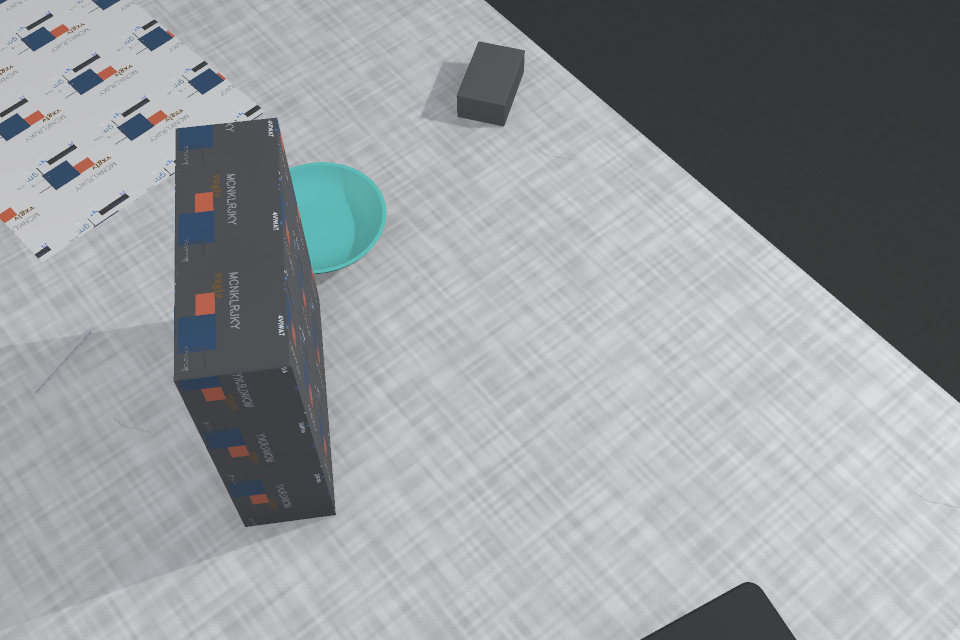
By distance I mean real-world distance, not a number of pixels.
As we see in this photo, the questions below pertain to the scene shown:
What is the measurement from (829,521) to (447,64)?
474 millimetres

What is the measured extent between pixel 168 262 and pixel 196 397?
282 millimetres

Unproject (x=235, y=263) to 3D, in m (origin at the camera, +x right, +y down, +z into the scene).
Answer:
(-0.128, -0.030, 0.581)

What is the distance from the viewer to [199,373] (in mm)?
546

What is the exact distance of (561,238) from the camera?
0.826 m

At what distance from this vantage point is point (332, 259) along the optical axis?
2.663 feet

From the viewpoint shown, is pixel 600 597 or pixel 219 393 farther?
pixel 600 597

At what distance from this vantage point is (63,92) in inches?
35.73

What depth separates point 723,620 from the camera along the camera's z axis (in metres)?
0.661

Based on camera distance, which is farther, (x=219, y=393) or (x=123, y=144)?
(x=123, y=144)

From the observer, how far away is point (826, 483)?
2.363 ft

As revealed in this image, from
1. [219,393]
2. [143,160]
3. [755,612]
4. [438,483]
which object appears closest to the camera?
[219,393]

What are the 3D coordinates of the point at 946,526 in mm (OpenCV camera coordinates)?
(295, 131, 704)

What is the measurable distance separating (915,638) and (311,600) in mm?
365

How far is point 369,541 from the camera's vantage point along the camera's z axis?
70.1 centimetres

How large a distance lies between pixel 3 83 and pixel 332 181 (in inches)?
11.90

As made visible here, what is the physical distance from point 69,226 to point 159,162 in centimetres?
8.5

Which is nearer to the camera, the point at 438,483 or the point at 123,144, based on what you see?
the point at 438,483

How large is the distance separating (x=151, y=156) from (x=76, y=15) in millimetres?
182

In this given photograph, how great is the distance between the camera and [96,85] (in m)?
0.912

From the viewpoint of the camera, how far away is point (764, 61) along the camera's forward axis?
7.184 feet

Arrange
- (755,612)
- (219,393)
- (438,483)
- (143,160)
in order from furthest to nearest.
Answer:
(143,160), (438,483), (755,612), (219,393)

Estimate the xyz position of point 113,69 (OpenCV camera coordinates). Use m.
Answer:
(-0.304, -0.208, 0.921)
